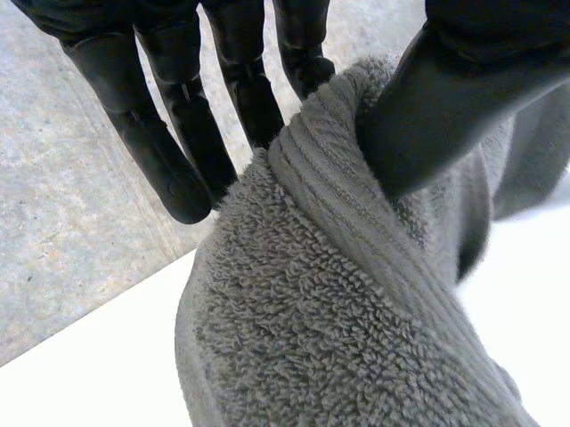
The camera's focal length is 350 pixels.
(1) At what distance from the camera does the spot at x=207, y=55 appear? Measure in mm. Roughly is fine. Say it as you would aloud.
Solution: Six hundred ninety-three millimetres.
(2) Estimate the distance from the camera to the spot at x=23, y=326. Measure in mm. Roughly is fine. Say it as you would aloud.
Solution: Five hundred forty-seven millimetres.
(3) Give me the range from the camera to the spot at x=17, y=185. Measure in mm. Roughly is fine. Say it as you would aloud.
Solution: Five hundred thirty-four millimetres.
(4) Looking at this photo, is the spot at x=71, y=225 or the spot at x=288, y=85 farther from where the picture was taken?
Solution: The spot at x=288, y=85.
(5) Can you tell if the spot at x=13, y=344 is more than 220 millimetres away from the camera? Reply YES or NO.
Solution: YES.
